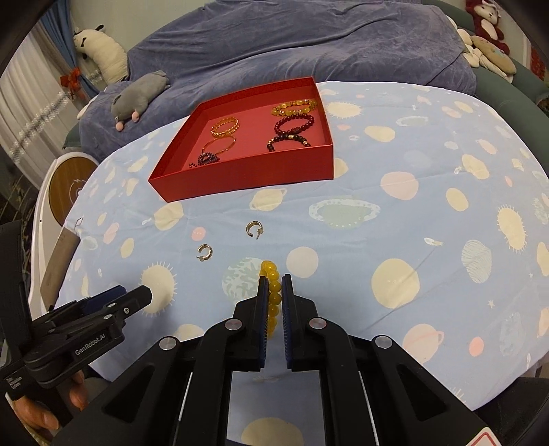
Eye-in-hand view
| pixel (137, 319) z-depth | 202 mm |
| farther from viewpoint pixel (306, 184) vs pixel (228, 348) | pixel (306, 184) |
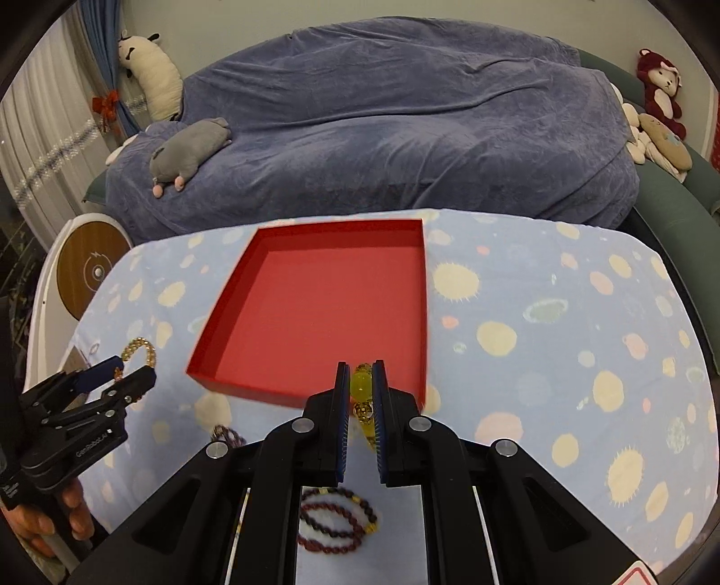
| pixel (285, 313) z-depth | 343 mm |
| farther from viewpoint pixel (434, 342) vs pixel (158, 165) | pixel (158, 165) |
